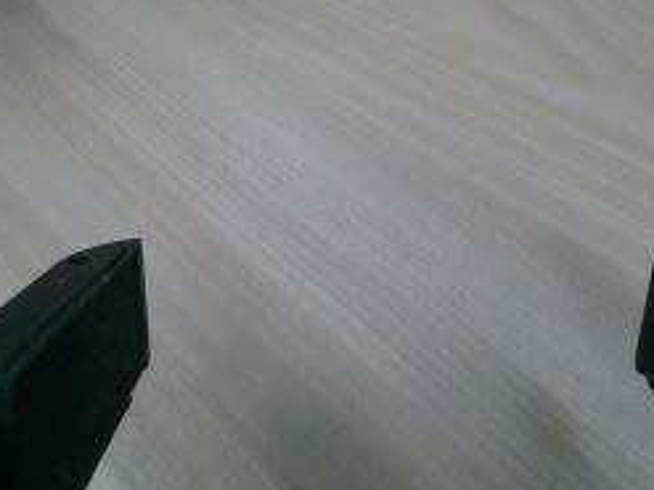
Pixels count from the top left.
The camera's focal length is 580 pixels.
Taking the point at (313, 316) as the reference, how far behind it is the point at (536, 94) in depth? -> 1.0 inches
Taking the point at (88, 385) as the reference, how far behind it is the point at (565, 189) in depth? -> 2.8 inches
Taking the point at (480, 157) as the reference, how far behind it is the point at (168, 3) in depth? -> 1.5 inches
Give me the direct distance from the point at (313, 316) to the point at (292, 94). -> 2.7 inches
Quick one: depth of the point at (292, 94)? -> 6.6 inches
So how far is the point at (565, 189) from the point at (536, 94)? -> 1.3 inches
